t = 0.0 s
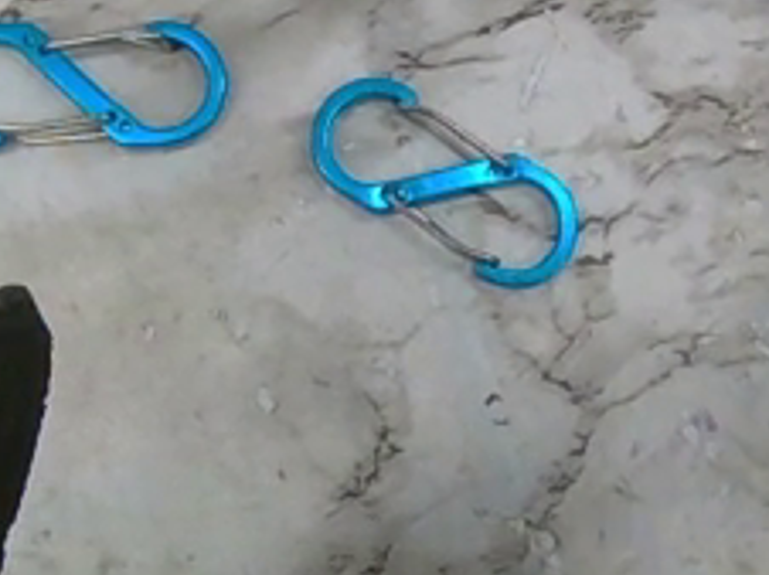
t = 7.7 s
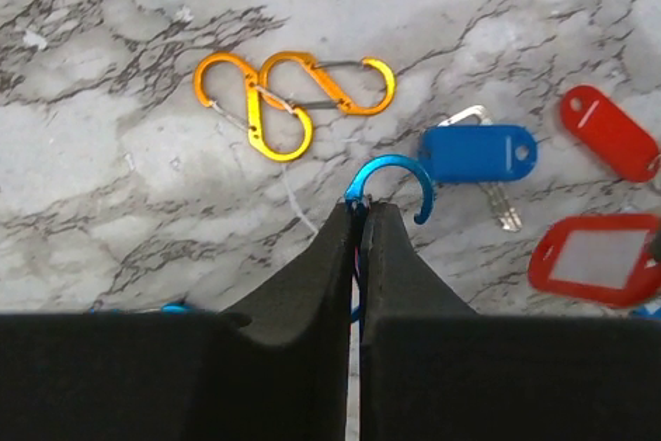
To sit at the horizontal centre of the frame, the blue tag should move left.
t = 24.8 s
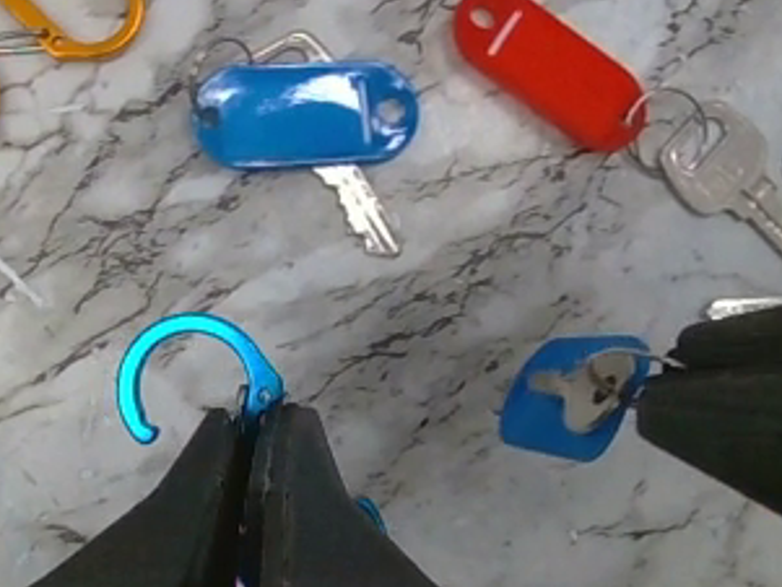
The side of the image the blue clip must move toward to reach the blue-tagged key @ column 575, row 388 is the right.
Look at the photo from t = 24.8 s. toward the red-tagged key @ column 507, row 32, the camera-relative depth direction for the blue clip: farther
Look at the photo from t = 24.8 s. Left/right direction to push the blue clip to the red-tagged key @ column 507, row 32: right.
